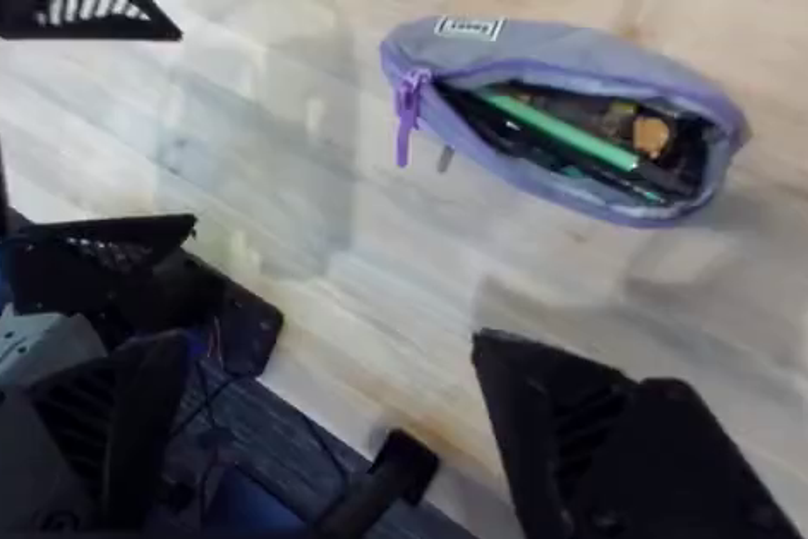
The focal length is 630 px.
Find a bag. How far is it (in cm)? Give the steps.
Position in the image: (464, 66)
Edges: (383, 67), (729, 159)
Apparent span = √((729 − 383)² + (159 − 67)²) = 358 px
Actual span ≈ 20.0 cm
Distance = focal length × actual span ÷ apparent span = 630 × 20.0 ÷ 358 = 35.2 cm
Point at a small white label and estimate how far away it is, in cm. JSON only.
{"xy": [452, 26], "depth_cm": 38.4}
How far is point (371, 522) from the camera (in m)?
0.429
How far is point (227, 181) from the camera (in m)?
0.552
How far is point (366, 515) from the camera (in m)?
0.426
